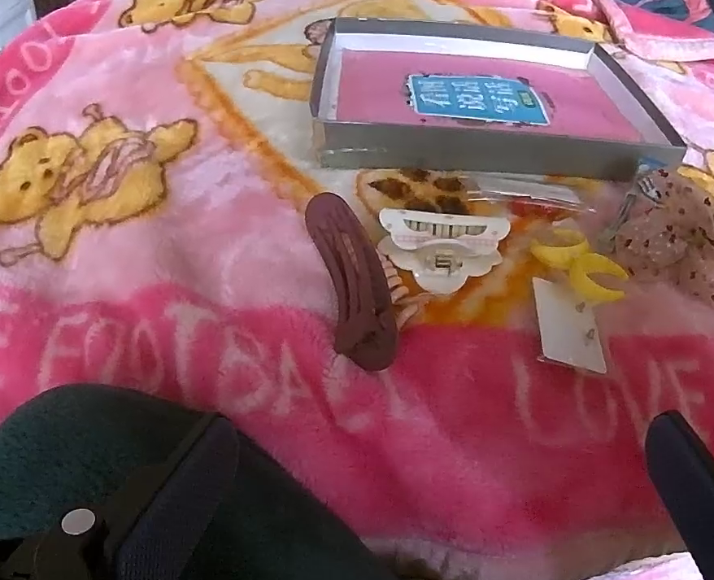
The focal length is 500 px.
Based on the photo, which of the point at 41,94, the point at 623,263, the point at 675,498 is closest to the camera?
the point at 675,498

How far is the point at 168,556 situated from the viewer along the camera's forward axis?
0.257 ft

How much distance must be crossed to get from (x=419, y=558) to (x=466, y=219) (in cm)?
19.2

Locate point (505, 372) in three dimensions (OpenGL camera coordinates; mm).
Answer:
(77, -44, -252)

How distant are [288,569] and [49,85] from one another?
0.544 meters

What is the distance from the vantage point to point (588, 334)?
0.251m

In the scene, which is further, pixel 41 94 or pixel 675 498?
pixel 41 94

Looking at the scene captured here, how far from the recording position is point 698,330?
0.258m

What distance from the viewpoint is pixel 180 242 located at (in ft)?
0.977

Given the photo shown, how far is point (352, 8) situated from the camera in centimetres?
58.8

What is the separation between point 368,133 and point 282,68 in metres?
0.190

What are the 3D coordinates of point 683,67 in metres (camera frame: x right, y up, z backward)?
(0.440, 0.313, -0.536)

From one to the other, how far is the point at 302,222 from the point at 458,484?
0.605 feet

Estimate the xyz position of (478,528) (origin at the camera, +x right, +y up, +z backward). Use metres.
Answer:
(0.055, -0.115, -0.217)

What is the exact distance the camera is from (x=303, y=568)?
0.157 meters

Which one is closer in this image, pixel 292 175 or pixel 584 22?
pixel 292 175

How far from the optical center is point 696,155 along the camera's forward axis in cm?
39.1

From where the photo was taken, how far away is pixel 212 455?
101mm

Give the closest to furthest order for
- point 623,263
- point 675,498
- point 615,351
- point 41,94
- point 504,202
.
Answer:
point 675,498 < point 615,351 < point 623,263 < point 504,202 < point 41,94

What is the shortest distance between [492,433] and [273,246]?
16.6 cm

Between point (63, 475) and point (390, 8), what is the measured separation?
0.635 metres

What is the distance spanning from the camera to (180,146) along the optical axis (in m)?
0.383

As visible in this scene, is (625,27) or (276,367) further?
(625,27)
